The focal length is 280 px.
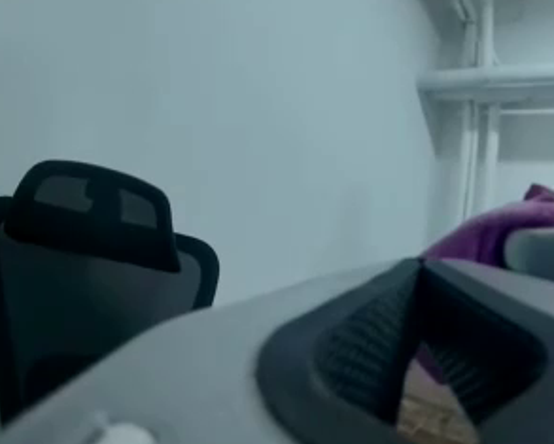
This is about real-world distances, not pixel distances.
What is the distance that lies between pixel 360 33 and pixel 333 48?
0.24 m

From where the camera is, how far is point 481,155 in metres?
1.67

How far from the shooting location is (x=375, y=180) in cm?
158.2

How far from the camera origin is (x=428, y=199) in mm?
2078

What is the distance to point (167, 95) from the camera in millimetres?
835

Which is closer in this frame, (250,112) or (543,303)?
(543,303)

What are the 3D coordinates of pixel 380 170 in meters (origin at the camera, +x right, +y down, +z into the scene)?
(0.593, -0.282, 1.600)

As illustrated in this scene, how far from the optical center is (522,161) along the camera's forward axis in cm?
151.5

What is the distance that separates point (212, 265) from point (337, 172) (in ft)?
2.69

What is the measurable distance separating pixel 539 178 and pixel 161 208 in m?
2.19

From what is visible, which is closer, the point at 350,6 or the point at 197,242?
the point at 197,242

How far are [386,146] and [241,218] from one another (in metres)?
0.99

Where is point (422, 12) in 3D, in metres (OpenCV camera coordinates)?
(0.937, -1.480, 1.469)

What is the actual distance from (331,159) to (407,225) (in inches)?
38.09

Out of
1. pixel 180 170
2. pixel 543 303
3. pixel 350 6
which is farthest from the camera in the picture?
pixel 350 6

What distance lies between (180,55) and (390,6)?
1279 mm

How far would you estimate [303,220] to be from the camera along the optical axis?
4.278 feet

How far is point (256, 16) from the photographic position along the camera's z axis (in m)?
0.89

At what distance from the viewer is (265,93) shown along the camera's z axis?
1019 mm

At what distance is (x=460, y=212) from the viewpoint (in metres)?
1.79

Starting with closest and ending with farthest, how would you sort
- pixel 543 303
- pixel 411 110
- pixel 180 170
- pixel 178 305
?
1. pixel 543 303
2. pixel 178 305
3. pixel 180 170
4. pixel 411 110

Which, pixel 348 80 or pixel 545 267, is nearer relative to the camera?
pixel 545 267

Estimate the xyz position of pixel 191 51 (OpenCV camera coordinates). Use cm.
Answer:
(-29.9, -48.8, 82.7)
